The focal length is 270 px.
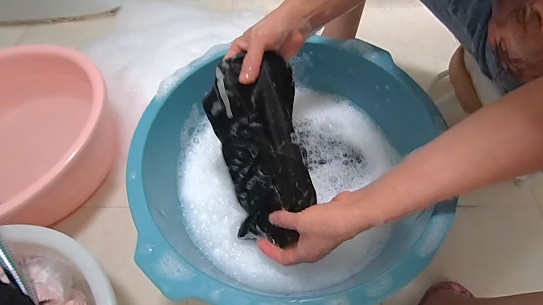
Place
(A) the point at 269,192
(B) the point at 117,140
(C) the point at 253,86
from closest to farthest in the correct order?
(C) the point at 253,86, (A) the point at 269,192, (B) the point at 117,140

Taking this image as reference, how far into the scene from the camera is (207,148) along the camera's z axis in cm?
45.2

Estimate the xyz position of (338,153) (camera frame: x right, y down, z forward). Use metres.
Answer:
(0.108, 0.002, 0.442)

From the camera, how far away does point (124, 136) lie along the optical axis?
54.6 cm

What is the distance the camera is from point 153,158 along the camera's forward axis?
36.5 centimetres

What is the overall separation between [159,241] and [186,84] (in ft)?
0.746

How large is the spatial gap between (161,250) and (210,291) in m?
0.066

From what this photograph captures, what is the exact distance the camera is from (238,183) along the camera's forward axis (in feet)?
1.237

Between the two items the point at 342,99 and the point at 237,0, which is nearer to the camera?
the point at 342,99

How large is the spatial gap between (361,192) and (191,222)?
0.792ft

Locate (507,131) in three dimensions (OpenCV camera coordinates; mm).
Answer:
(199, -17, 232)

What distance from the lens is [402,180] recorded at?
0.881 ft

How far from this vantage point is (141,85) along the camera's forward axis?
609 millimetres

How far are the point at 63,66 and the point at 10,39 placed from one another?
363 mm

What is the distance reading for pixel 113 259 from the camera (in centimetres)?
45.6

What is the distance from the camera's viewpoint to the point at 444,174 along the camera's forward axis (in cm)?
25.0

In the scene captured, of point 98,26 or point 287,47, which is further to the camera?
point 98,26

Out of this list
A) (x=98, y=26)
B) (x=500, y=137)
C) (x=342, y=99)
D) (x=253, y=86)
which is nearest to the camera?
(x=500, y=137)

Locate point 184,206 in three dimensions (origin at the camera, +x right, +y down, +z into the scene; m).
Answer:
(-0.128, 0.081, 0.408)

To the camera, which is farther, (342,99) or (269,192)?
(342,99)

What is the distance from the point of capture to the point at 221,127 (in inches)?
13.41

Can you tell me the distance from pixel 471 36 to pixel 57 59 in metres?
0.724

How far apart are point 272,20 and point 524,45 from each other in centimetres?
26.6
